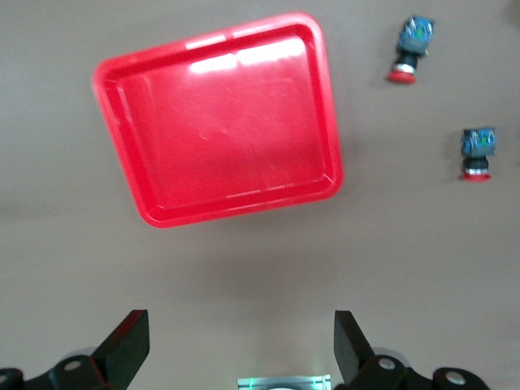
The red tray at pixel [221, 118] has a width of 0.330 m.
